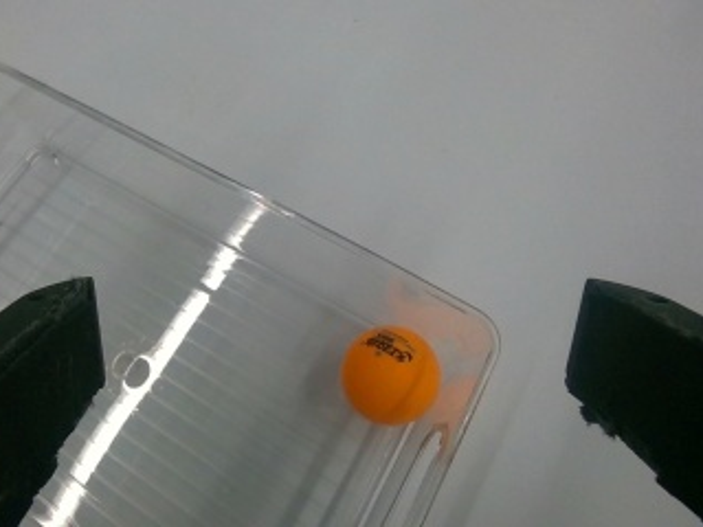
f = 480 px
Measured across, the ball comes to 3.9 centimetres.
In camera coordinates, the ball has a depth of 18.2 centimetres.
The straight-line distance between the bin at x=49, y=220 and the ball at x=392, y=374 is 20.5 centimetres.
